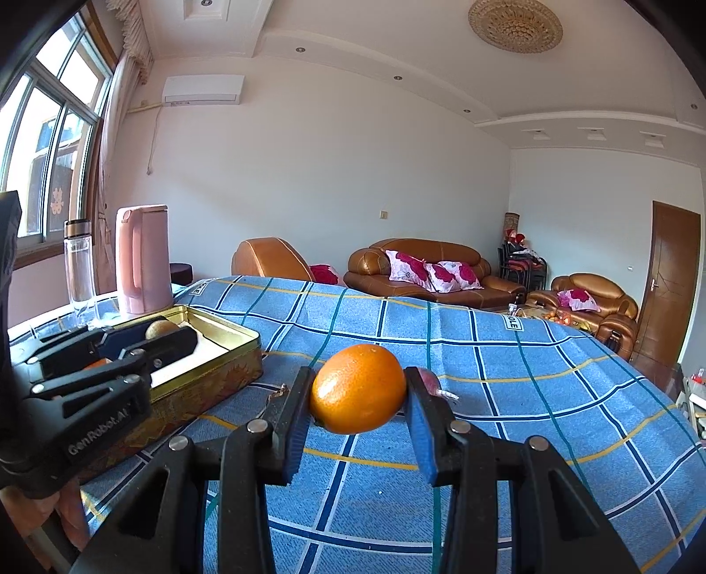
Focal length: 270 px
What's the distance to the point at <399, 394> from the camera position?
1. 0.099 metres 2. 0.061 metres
1. 0.099 metres
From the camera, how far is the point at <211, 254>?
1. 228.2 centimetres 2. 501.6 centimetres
1. 228.2 centimetres
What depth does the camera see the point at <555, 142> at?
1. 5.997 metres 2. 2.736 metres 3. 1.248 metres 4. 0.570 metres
2. 2.736 metres
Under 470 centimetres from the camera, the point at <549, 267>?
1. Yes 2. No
1. Yes
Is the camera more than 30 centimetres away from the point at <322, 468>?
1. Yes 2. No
2. No
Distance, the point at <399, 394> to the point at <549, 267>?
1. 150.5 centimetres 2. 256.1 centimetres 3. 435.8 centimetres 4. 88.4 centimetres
3. 435.8 centimetres
